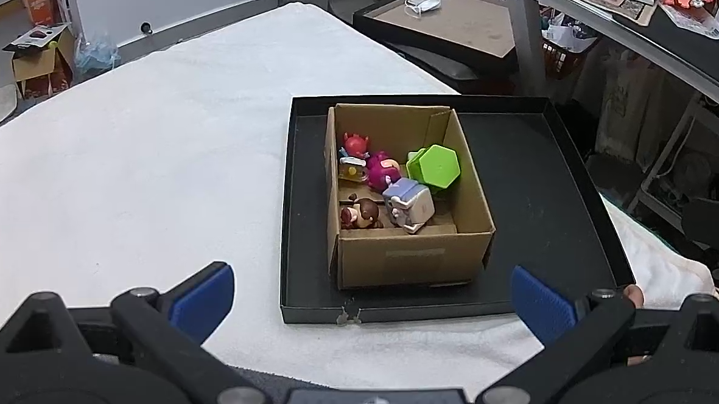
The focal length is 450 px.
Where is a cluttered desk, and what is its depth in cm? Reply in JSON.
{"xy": [683, 27], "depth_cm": 55.5}
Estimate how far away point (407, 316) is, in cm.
43.6
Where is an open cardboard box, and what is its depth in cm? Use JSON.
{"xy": [410, 258], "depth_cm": 42.2}
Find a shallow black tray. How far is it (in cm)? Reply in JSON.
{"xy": [556, 191], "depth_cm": 59.4}
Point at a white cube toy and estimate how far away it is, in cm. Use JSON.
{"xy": [410, 205], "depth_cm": 48.9}
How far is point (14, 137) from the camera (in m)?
0.595
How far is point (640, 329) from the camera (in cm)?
8.1
